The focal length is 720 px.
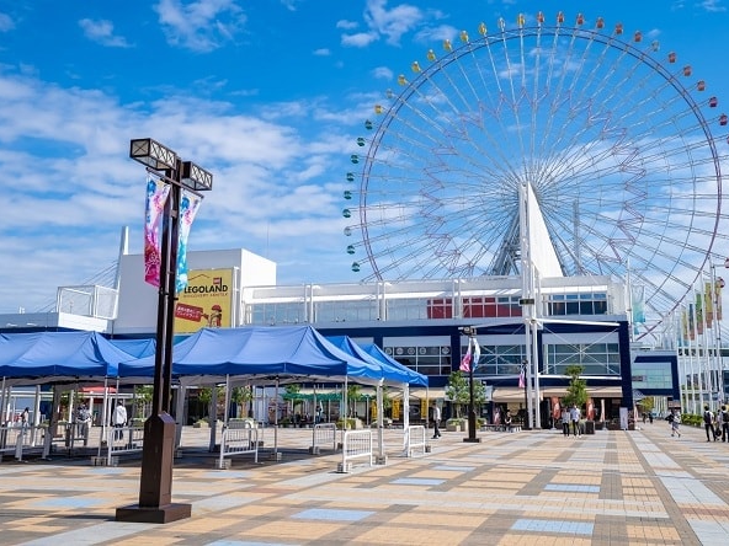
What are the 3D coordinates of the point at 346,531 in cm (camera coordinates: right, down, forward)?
(-21, 307, 858)

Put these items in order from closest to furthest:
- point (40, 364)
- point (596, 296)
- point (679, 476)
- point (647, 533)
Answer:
1. point (647, 533)
2. point (679, 476)
3. point (40, 364)
4. point (596, 296)

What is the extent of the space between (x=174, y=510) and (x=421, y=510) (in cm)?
338

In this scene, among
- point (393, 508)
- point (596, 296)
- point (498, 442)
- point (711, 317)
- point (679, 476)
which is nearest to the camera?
point (393, 508)

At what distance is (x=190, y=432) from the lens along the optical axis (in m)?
41.3

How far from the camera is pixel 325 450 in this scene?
23831 millimetres

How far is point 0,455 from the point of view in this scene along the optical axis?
64.1 feet

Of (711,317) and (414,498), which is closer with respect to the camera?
(414,498)

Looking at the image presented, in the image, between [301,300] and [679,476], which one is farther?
[301,300]

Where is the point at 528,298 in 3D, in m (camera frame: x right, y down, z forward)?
(10.84, 1.67, 47.41)

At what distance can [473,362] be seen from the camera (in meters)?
33.2

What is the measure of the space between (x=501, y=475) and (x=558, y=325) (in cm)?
4298

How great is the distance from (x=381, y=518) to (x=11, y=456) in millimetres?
15226

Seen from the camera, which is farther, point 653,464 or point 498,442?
point 498,442

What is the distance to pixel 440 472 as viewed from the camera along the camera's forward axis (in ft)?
52.3

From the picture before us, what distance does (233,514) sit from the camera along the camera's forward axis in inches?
392

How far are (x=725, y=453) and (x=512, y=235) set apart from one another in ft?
91.8

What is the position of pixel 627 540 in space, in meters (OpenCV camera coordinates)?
(3.02, 3.07, 8.22)

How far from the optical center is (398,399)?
5523cm

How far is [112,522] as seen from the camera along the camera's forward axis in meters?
9.37

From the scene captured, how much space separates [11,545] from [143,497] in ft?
6.47

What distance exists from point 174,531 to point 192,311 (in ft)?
194

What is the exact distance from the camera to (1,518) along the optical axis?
958cm
